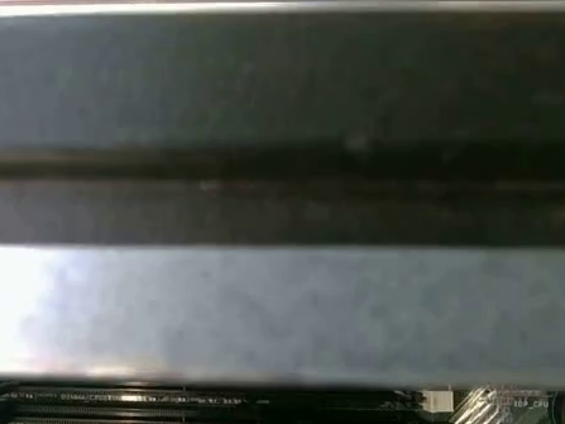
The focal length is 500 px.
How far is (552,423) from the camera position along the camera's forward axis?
0.166m

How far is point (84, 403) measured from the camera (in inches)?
6.17

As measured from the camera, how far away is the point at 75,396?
6.14 inches

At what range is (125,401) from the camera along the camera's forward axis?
16.4 cm

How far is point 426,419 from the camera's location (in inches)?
6.00

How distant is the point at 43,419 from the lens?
0.536ft

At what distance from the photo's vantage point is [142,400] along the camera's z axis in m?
0.164

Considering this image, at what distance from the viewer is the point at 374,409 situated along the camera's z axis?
164mm

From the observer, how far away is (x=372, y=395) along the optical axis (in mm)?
164
